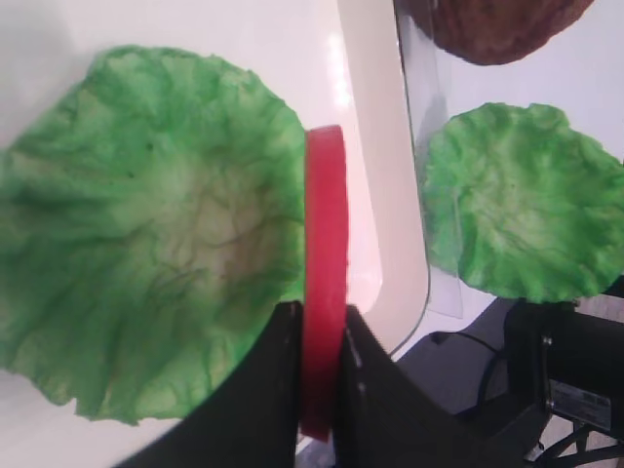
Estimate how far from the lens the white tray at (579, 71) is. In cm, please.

43.3 cm

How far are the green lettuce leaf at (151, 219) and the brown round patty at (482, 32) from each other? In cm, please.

15.8 cm

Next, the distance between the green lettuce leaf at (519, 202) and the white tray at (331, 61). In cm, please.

13.1 cm

